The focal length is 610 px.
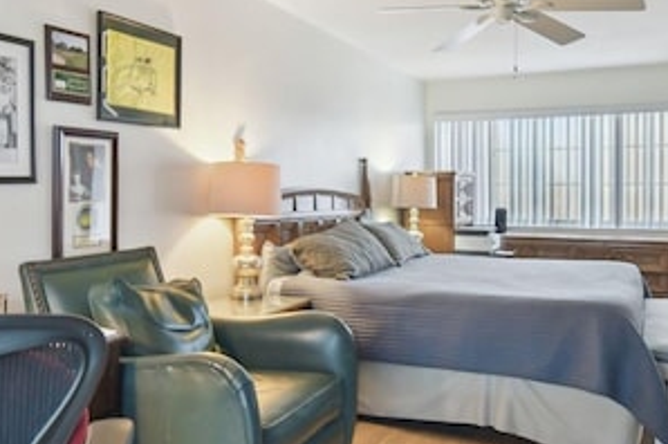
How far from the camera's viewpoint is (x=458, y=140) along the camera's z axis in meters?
6.61

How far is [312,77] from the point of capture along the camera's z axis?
4.48 metres

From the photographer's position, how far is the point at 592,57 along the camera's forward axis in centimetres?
531

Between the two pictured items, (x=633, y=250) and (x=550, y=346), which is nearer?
(x=550, y=346)

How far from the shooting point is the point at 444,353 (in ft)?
9.98

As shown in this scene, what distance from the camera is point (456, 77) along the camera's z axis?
21.1ft

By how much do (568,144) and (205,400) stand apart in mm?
5189

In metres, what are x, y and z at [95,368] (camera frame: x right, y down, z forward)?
(-0.41, 0.26, 1.14)

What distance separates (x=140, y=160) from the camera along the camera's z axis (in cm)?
303

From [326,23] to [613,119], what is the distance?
10.4ft

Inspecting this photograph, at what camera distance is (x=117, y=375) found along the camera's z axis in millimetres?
2078

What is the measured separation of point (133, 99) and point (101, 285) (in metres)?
0.99

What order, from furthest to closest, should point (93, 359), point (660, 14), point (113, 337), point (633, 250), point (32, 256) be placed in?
point (633, 250)
point (660, 14)
point (32, 256)
point (113, 337)
point (93, 359)

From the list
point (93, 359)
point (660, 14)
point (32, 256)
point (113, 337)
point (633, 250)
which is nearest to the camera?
point (93, 359)

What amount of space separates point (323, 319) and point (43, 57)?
5.06 feet

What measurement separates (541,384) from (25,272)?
2.22 metres

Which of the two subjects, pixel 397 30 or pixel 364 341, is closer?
pixel 364 341

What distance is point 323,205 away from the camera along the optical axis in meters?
4.67

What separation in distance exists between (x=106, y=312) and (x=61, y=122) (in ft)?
3.05

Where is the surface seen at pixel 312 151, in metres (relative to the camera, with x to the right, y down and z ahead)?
(-0.13, -0.53, 4.53)

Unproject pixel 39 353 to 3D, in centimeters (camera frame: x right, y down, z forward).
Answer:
(-50, 22, 110)

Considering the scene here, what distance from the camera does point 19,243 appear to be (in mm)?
2486
